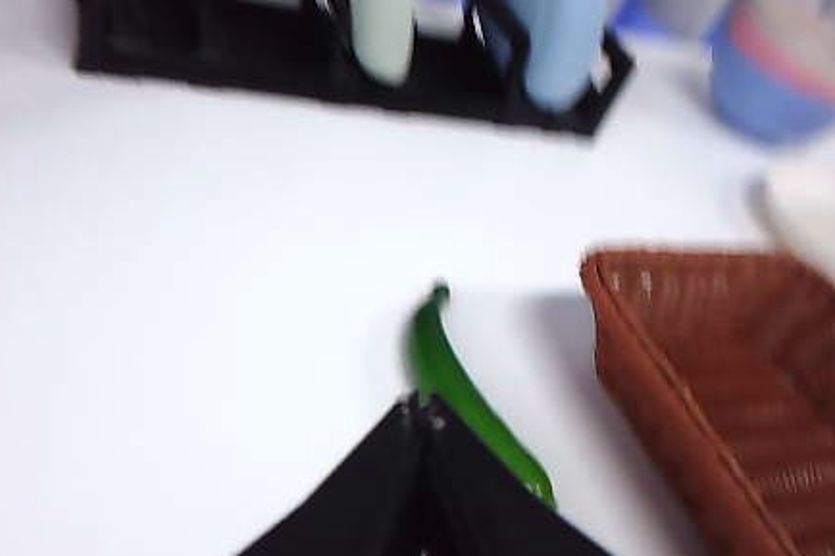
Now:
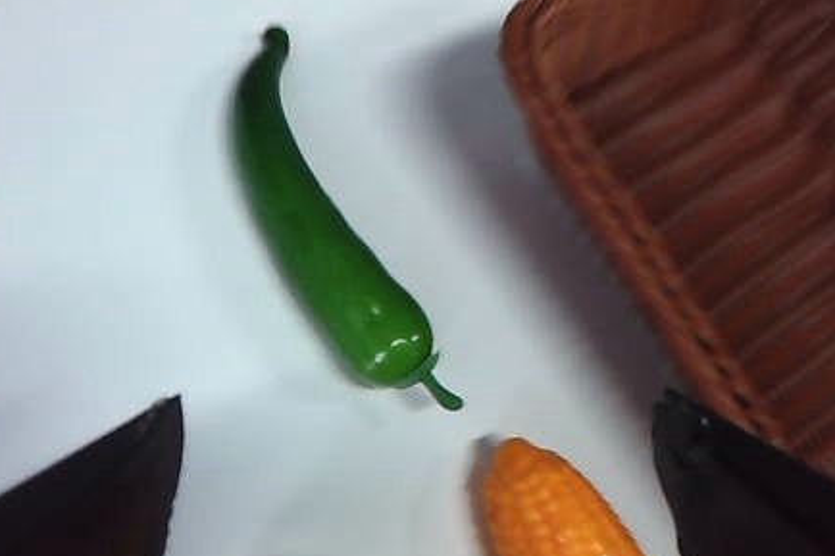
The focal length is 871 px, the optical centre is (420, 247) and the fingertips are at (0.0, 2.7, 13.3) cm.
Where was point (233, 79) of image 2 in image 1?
[411, 312]
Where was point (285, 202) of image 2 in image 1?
[443, 387]
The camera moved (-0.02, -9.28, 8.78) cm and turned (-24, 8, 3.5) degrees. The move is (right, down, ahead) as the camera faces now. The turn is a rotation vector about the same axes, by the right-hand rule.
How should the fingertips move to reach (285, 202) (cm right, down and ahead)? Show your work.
Same point in image 1: (443, 387)
Lens distortion: small
Corrected for the turn = (443, 387) rotated by (24, -8, -3.5) degrees = (316, 17)
Parallax in y = 17 − 202 = -185 px
Pixels from centre = 17 − 247 = -230 px
Depth = (focal length × move down − pixels from centre × move ahead) / parallax = (871 × (-9.28) − (-230) × 8.78) / (-185) = (-8082.88 − (-2019.4)) / (-185) = -6063.48 / (-185) = 32.8 cm
Right of the camera = (x − centre x) × depth / focal length = (285 − 420) × 32.8 / 871 = -5.1 cm
Down from the camera = (y − centre y) × depth / focal length = (202 − 247) × 32.8 / 871 = -1.7 cm
Offset = (right, down, depth) − fingertips = (-5.1, -1.7, 32.8) − (0.0, 2.7, 13.3) = (-5.1, -4.4, 19.5) cm
Would the fingertips close on that exact spot? no
